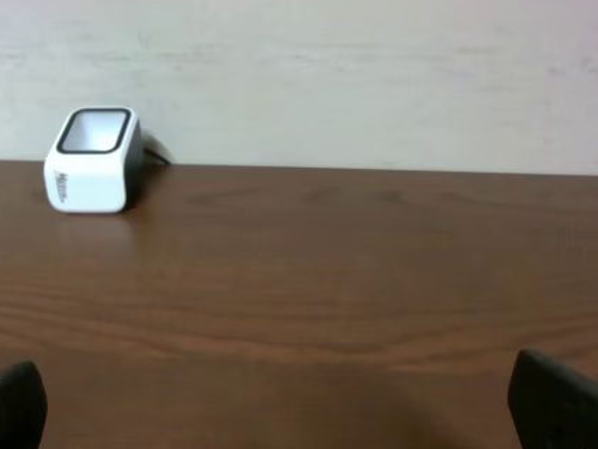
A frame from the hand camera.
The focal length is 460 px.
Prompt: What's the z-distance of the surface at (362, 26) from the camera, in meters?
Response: About 0.522 meters

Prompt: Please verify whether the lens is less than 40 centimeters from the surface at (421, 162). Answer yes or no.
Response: No

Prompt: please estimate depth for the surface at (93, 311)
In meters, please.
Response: About 0.351 meters

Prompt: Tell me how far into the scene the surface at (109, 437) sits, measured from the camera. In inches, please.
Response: About 10.1 inches

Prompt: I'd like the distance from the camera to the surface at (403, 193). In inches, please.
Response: About 21.4 inches

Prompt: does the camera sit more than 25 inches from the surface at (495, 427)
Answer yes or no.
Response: No

